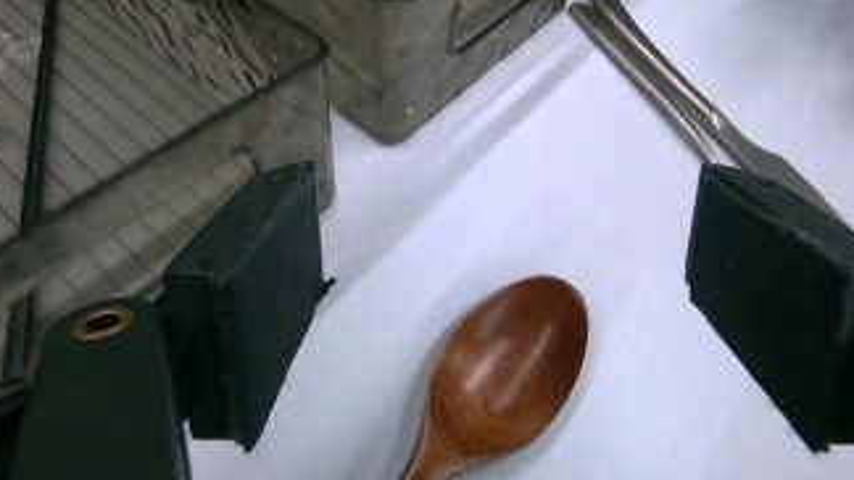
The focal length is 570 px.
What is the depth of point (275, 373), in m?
0.080
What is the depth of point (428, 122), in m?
0.263
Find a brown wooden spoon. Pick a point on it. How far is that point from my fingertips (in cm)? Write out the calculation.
Where the fingertips would meet: at (504, 201), depth: about 11.4 cm
Brown wooden spoon: at (512, 354), depth: about 18.3 cm
Forward = object depth - fingertip depth = 18.3 - 11.4 = 6.9 cm
Right of the fingertips: about 0.8 cm
Down from the fingertips: about 5.4 cm
Distance = sqrt(forward^2 + right^2 + down^2) = sqrt(6.9^2 + 0.8^2 + 5.4^2) = 8.8 cm
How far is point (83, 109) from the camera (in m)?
0.247
